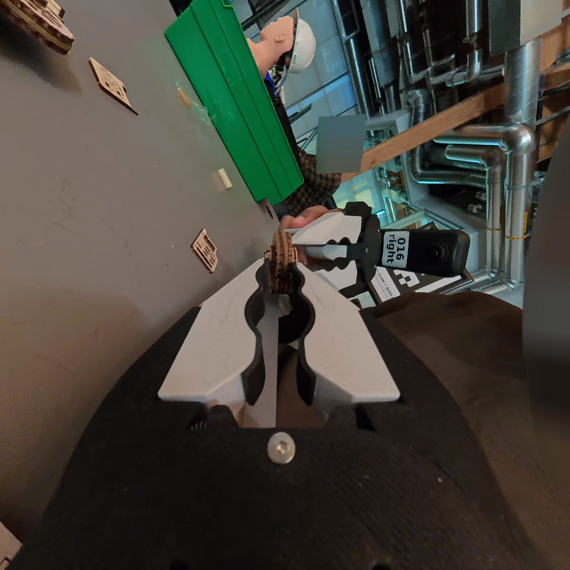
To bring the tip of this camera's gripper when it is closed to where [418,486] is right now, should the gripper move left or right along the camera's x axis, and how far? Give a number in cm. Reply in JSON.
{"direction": "right", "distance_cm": 2.5}

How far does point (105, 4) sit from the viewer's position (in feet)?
0.701

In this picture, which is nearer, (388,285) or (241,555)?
(241,555)

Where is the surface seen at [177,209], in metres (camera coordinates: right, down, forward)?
(-0.087, -0.061, 0.195)

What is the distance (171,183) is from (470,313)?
1.207 ft

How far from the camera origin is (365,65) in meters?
4.660

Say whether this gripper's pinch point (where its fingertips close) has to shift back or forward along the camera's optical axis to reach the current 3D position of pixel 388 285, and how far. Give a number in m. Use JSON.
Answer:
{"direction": "forward", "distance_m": 0.696}

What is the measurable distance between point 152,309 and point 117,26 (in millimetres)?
278

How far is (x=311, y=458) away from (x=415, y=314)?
332 mm

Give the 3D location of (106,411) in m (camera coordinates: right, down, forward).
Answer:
(-0.045, 0.032, 0.060)

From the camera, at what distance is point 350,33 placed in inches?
178.28

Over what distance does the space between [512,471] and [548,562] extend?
0.044 meters

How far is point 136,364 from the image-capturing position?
0.239 ft

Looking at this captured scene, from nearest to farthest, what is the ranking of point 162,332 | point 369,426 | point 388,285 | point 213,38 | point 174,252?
point 369,426 < point 162,332 < point 174,252 < point 213,38 < point 388,285

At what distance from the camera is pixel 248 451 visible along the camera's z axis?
0.163ft

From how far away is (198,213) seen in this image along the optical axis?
9.00 inches

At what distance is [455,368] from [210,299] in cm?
26.6

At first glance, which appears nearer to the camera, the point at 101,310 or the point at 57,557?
the point at 57,557

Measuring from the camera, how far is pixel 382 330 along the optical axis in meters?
0.086

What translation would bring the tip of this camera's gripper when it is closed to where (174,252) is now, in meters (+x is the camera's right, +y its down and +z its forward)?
(-0.079, -0.008, 0.017)

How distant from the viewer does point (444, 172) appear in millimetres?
3062

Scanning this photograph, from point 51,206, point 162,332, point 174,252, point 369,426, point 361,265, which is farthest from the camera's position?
point 361,265

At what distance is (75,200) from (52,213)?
1.6 centimetres

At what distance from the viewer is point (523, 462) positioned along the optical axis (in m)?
0.176

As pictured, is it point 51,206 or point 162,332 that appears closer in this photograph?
point 51,206

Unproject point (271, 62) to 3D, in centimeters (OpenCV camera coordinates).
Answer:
(-7.7, -126.7, 136.2)

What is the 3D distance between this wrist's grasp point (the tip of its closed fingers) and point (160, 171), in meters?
0.133
